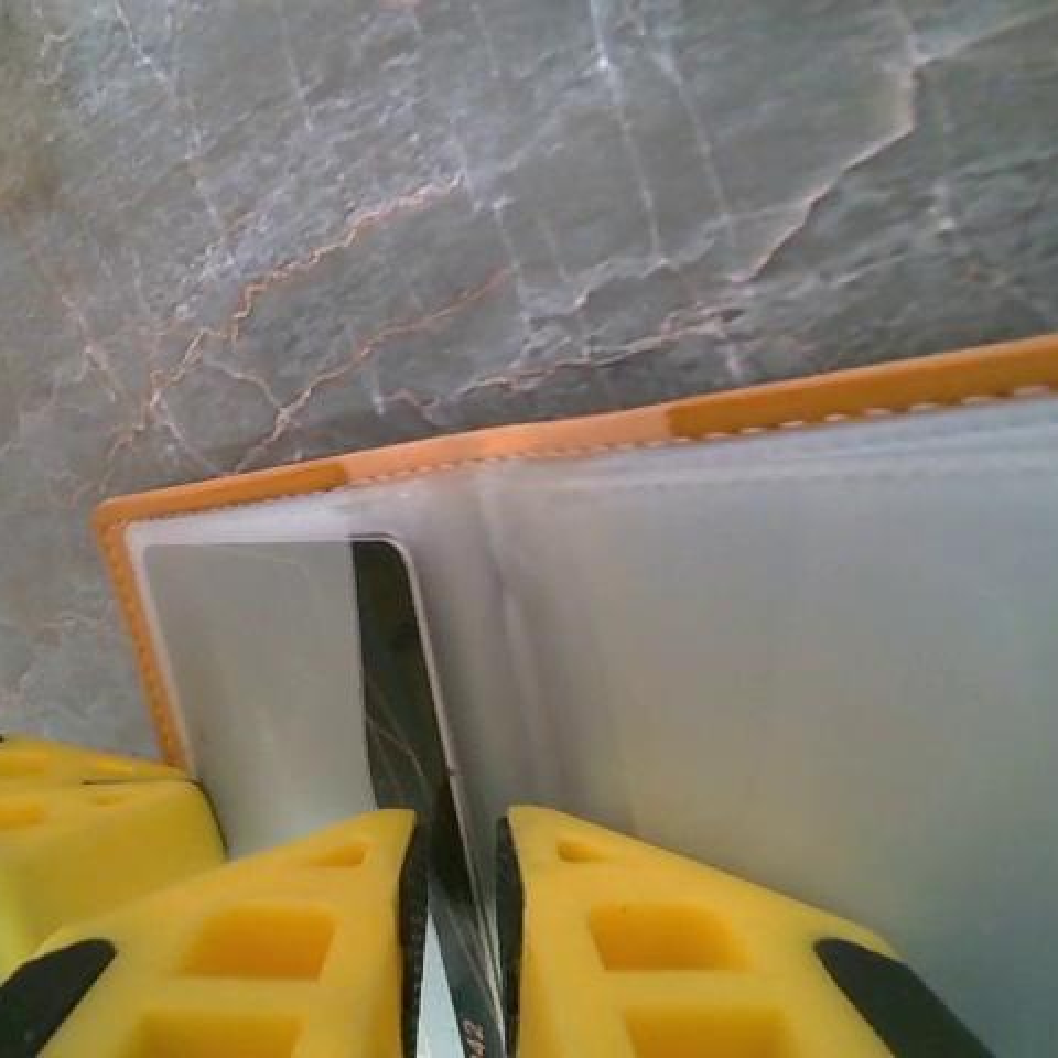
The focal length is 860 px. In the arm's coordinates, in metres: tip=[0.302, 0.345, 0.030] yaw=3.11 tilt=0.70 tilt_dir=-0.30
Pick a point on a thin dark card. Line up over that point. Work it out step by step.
Thin dark card: pixel (413, 776)
Where the gripper would land: (505, 811)
Error right in the picture ≈ -0.013 m
Error up in the picture ≈ 0.001 m
Picture right, in the arm's axes = (cos(yaw), sin(yaw)) = (cos(3.11), sin(3.11)) = (-1.000, 0.032)
Picture up, in the arm's axes = (-sin(yaw), cos(yaw)) = (-0.032, -1.000)
Move = error right · picture right + error up · picture up = -0.013 · (-1.000, 0.032) + 0.001 · (-0.032, -1.000) = (0.013, -0.001) m
Target = tip + move = (0.302, 0.345) + (0.013, -0.001) = (0.315, 0.344) m
Distance to move = √(0.013² + (-0.001)²) = 0.013 m
Lined up already (within 0.02 m)? 0.013 < 0.02, so yes
